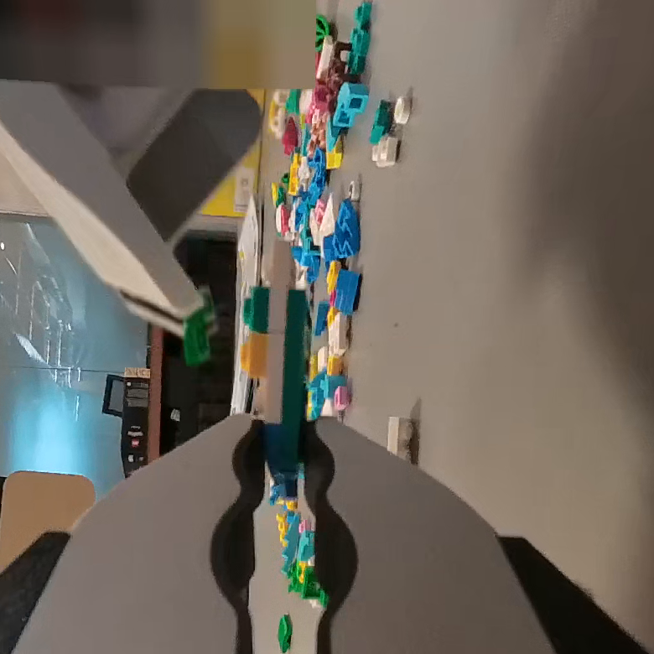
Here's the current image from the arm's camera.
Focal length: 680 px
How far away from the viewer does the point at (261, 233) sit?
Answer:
Approximately 0.58 m
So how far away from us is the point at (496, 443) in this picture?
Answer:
Approximately 0.15 m
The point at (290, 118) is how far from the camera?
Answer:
Approximately 0.47 m
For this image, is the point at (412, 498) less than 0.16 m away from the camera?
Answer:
Yes
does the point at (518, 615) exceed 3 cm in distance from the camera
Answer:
Yes
